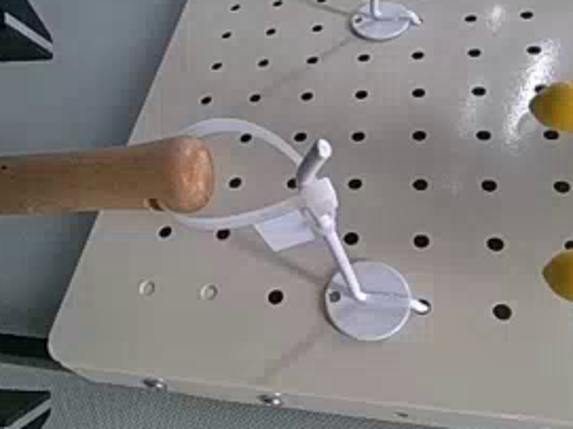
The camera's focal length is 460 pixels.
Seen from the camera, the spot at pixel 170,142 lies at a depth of 11 cm.
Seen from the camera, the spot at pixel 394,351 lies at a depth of 17 cm.
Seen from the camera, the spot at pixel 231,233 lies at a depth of 21 cm.
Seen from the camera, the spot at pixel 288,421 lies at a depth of 20 cm.
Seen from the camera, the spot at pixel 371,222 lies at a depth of 20 cm.
